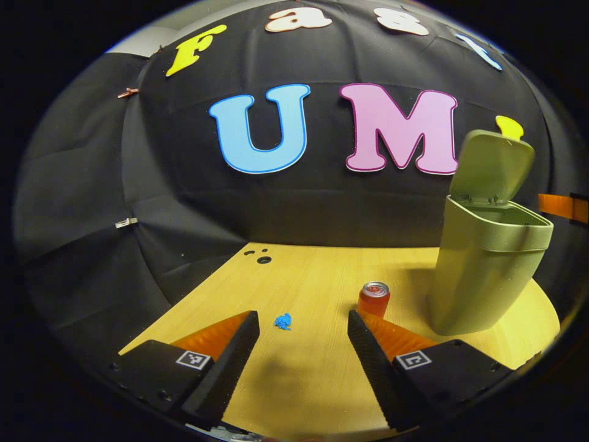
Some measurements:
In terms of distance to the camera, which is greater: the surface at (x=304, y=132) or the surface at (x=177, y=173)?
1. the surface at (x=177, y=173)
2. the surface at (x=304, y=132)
1
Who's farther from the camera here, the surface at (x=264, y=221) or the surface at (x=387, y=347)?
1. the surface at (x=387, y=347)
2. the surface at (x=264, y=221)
2
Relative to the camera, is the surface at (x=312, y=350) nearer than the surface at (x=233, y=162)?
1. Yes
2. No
1
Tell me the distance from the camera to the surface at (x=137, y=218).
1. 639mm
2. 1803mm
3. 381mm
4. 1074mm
1
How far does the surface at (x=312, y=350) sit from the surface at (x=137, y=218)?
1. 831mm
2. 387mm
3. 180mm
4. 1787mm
1
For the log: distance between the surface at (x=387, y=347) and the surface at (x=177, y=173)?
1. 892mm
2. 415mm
1
